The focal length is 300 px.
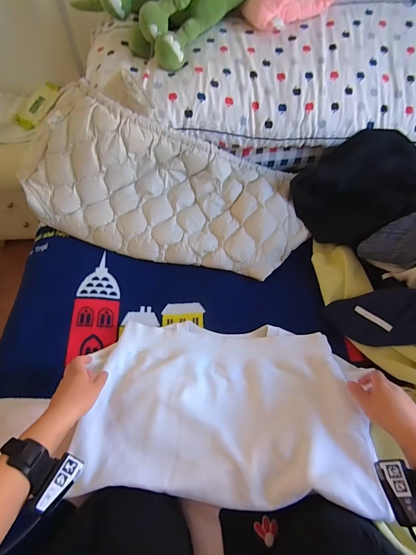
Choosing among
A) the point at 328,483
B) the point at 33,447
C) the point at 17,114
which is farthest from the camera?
the point at 17,114

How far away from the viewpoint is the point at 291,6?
73.1cm

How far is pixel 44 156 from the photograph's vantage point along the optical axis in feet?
2.331

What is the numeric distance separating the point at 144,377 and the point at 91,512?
222 millimetres

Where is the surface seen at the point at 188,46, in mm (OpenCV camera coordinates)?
(-45, -535, 740)

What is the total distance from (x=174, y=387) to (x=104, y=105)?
1.982ft

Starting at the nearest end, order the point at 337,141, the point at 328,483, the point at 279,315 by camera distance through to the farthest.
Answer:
the point at 328,483
the point at 279,315
the point at 337,141

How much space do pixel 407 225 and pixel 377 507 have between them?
1.676ft

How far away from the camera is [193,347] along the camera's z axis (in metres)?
0.613

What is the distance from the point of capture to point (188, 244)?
0.715 m

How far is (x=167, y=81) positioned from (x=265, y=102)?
225mm

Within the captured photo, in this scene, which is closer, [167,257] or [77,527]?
[77,527]

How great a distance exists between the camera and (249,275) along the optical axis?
717mm

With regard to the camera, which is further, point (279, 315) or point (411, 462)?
point (279, 315)

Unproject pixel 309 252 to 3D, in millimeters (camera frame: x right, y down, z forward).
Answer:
(243, -57, 738)

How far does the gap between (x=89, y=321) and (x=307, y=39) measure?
81.0 cm

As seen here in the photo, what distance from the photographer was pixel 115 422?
0.520m

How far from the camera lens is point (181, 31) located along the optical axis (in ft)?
2.374

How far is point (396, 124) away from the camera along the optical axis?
75.7 cm

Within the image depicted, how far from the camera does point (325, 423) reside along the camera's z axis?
1.786 ft

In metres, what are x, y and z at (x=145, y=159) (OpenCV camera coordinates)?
(-0.146, -0.273, 0.722)

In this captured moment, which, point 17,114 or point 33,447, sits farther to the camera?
point 17,114

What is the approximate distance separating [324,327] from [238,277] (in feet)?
0.726
